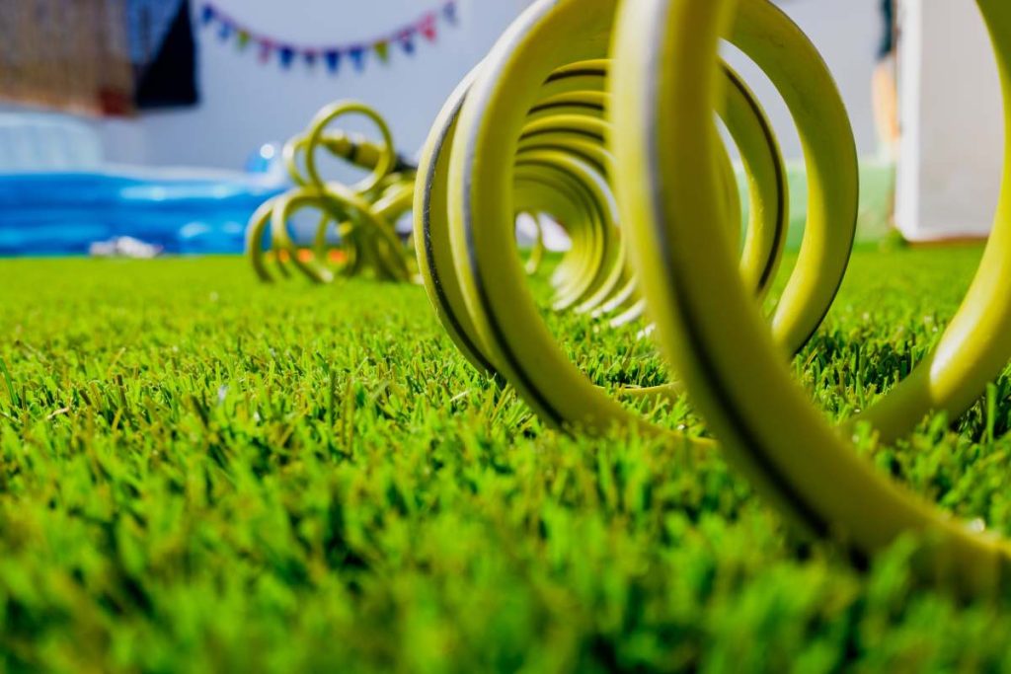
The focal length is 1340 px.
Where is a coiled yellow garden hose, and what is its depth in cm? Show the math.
Position in the image: (339, 205)
Opposite edges: (306, 276), (383, 120)
Span in the image = √((383 − 306)² + (276 − 120)²) = 174 px
True span ≈ 33.0 cm
Depth = focal length × true span ÷ span in the image = 1340 × 33.0 ÷ 174 = 254.1 cm
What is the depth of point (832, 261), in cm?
140.1
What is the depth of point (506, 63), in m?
1.268
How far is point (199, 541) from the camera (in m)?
1.194
